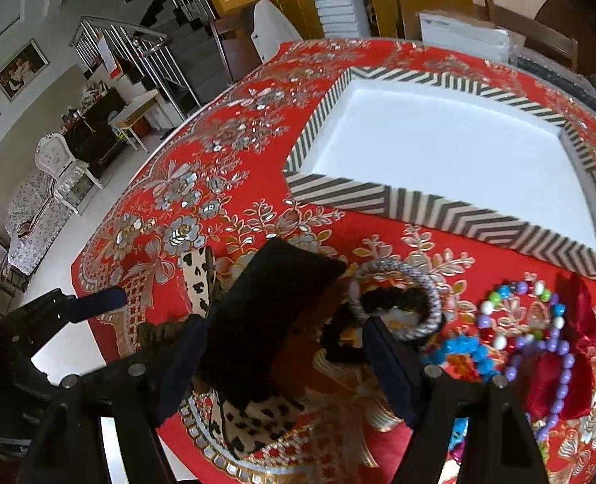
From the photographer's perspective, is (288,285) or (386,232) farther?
(386,232)

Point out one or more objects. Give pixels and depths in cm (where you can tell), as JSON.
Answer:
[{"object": "grey rope bangle", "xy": [413, 296]}, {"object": "striped tray", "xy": [417, 204], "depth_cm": 15.7}, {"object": "red ribbon bow", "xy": [582, 320]}, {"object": "red tablecloth", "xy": [161, 201], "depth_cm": 28.4}]

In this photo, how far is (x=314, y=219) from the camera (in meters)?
0.21

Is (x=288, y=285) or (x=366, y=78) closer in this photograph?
(x=288, y=285)

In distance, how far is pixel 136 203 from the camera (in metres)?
0.30

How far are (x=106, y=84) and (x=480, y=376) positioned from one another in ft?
13.39

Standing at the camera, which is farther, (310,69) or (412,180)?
(310,69)

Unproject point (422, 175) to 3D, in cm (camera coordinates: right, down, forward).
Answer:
(11.1, -6.0, 20.0)

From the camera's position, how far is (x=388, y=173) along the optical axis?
209 mm

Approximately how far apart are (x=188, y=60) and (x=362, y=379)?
297.7 cm

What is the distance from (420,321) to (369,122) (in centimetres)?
21.8

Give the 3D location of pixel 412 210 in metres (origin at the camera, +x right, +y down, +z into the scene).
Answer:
(0.081, -0.023, 0.164)

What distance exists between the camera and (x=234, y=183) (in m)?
0.26

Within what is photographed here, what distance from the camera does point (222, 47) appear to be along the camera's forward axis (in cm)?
102.7

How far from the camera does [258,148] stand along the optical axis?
28.4cm

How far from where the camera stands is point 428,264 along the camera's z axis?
16.0 cm

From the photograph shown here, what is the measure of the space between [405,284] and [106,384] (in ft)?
0.56

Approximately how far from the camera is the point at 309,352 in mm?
150
